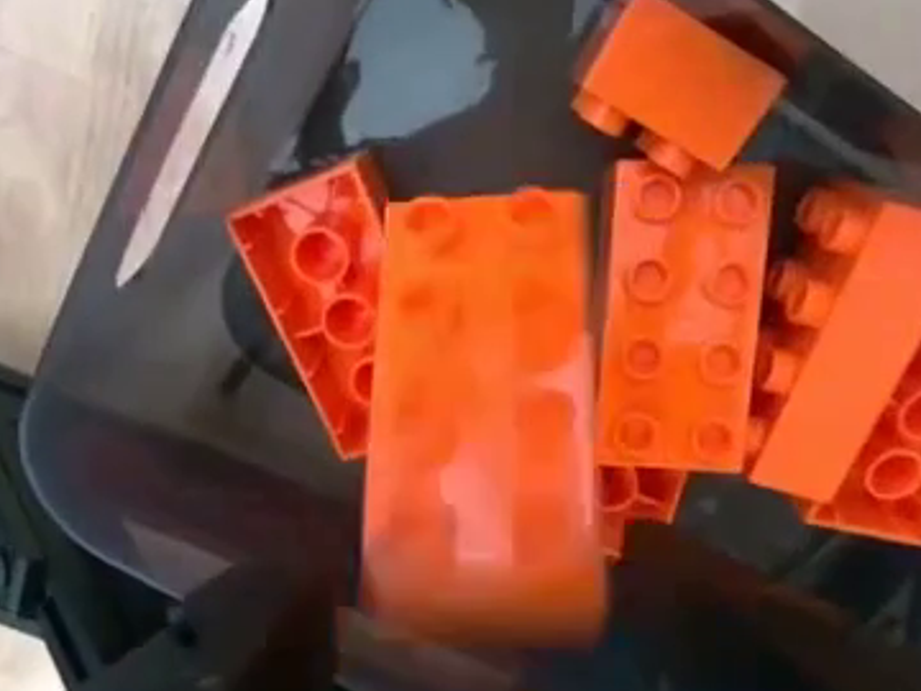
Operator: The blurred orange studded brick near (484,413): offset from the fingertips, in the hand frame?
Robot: 0.001 metres right, then 0.020 metres up, then 0.003 metres forward.
